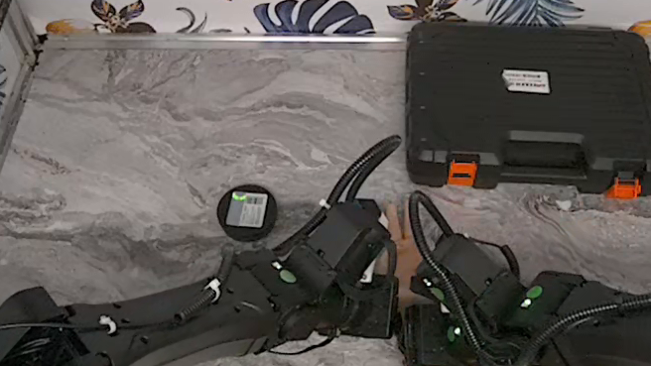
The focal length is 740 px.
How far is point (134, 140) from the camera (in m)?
1.118
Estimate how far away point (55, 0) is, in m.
1.226
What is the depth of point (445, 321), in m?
0.793
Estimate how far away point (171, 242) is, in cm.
100.9
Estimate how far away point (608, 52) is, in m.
1.145
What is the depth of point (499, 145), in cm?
101.6
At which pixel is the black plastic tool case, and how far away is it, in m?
(563, 107), 1.065 m
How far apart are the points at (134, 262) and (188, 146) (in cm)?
20.2
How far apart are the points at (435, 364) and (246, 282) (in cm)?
27.5
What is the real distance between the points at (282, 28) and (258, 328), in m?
0.756
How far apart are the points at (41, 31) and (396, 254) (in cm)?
85.8
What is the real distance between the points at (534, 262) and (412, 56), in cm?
36.6
